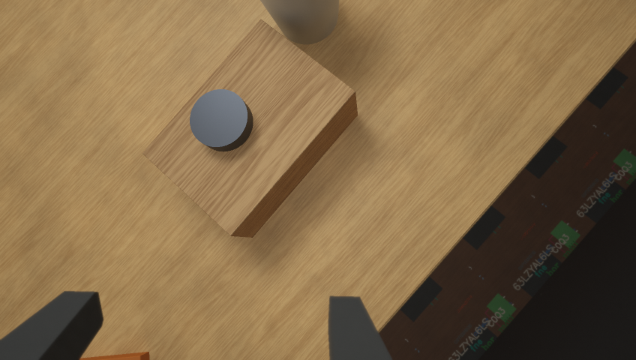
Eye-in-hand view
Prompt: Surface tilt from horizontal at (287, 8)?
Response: 83°.

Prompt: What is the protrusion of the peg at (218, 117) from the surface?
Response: 0.6 inches.

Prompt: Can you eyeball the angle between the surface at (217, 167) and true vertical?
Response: 90°.

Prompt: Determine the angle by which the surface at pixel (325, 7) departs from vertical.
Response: 7°.

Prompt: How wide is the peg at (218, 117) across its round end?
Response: 2.0 inches.

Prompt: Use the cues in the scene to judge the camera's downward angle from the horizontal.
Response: 78°.

